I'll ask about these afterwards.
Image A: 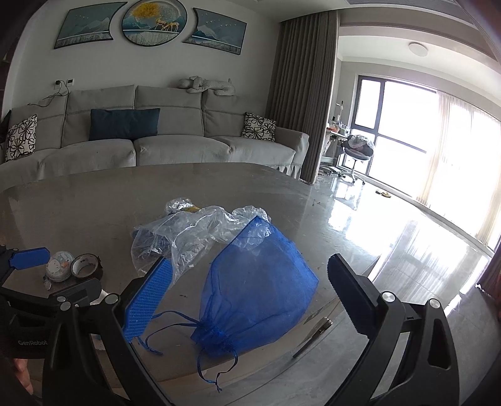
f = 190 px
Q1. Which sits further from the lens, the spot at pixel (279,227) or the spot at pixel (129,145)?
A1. Probably the spot at pixel (129,145).

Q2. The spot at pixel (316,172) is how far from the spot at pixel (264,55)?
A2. That's roughly 1.79 m.

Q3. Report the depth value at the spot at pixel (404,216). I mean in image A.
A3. The camera is 1.85 m from the spot at pixel (404,216).

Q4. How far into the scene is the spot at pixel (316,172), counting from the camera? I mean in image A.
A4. It's about 2.13 m away.

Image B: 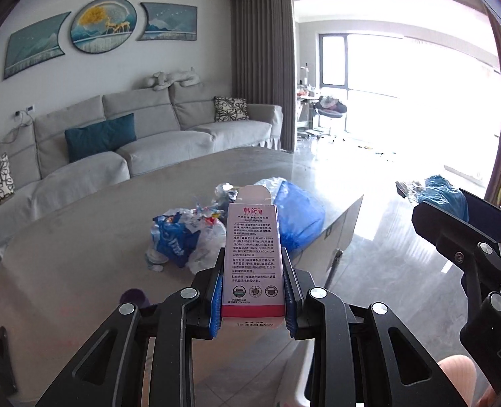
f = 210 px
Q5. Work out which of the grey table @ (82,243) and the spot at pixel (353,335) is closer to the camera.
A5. The spot at pixel (353,335) is closer to the camera.

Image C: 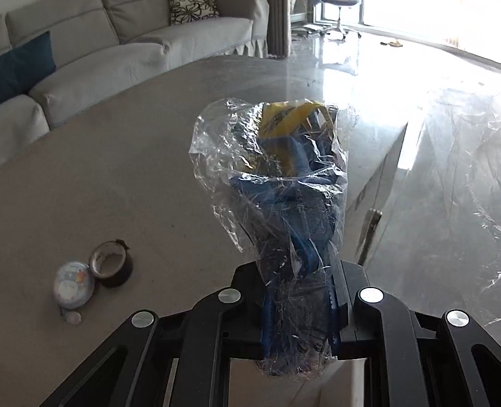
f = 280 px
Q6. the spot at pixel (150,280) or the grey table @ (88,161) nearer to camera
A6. Going with the spot at pixel (150,280).

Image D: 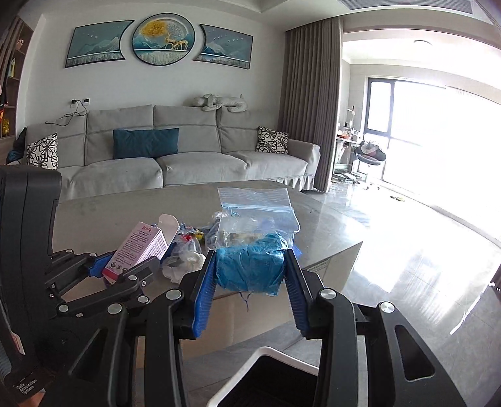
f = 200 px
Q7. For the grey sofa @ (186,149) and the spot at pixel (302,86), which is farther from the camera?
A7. That would be the spot at pixel (302,86).

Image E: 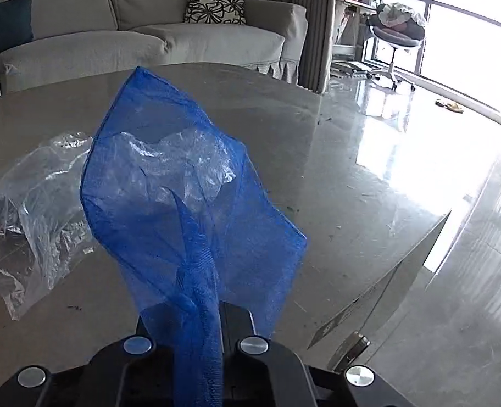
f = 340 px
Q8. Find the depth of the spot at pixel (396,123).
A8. Looks like 1.92 m.

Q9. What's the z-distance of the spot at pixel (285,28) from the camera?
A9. Around 1.73 m.

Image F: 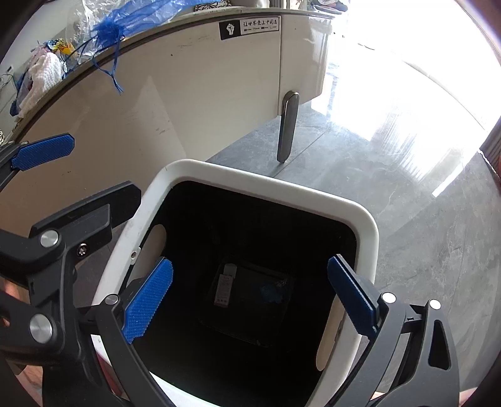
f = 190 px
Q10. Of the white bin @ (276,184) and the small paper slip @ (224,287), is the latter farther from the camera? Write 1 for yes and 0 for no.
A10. 1

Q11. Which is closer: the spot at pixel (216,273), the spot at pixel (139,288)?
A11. the spot at pixel (139,288)

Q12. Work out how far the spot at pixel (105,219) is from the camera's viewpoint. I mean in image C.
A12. Its depth is about 0.33 m.

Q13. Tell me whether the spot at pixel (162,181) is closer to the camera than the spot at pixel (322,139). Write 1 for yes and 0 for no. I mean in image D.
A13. 1

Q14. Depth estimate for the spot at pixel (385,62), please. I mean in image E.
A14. The depth is 3.35 m.

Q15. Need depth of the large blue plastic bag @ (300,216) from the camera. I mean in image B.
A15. I'd say 0.39 m.

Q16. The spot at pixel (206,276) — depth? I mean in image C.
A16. It's roughly 0.26 m from the lens.

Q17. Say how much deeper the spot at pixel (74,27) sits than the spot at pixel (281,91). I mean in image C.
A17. Looks like 0.71 m.

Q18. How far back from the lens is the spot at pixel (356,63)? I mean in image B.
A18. The depth is 2.80 m.

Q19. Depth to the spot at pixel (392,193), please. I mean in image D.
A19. Around 2.84 m.

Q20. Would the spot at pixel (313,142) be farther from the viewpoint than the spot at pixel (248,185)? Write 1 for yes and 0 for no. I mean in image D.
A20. 1

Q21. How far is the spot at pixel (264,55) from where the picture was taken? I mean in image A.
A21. 2.05 m, roughly.

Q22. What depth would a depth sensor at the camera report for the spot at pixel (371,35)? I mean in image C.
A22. Maybe 2.82 m.

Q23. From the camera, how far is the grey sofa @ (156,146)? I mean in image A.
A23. 1.13 m, roughly.

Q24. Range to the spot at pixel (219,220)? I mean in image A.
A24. The depth is 0.21 m.

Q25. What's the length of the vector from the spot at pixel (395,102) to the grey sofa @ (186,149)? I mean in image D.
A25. I get 3.74 m.

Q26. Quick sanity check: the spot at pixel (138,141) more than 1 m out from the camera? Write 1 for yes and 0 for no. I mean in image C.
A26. 0

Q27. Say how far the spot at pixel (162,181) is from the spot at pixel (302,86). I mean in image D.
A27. The distance is about 2.14 m.

